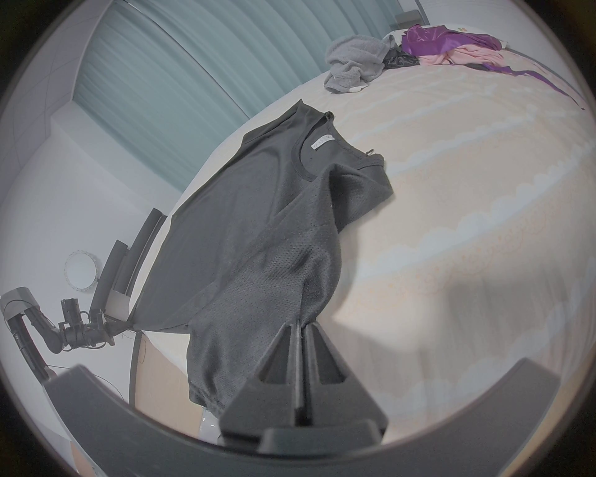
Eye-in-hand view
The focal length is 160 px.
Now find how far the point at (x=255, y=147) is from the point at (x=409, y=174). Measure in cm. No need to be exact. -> around 36cm
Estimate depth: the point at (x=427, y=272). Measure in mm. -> around 73mm
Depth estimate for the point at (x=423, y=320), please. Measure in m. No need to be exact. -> around 0.06m
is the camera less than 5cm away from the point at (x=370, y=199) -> no
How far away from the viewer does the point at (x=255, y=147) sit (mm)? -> around 362mm
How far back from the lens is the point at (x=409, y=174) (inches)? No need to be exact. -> around 4in
